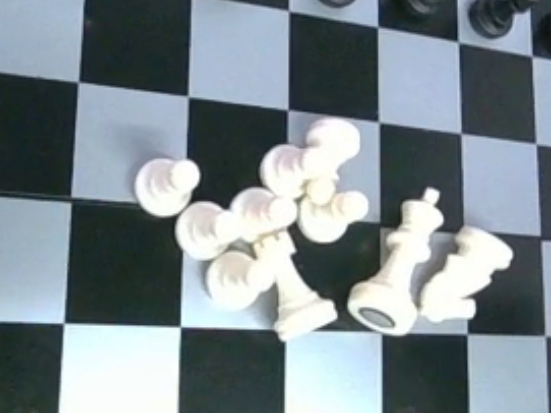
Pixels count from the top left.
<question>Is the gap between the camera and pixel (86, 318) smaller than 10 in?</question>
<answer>yep</answer>
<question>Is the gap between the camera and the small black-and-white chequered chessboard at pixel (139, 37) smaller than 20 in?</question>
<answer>yep</answer>
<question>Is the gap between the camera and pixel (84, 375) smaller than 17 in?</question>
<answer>yep</answer>
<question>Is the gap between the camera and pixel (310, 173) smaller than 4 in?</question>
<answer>nope</answer>
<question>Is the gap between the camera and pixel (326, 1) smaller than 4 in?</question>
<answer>nope</answer>
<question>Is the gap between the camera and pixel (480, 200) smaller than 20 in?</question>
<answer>yep</answer>
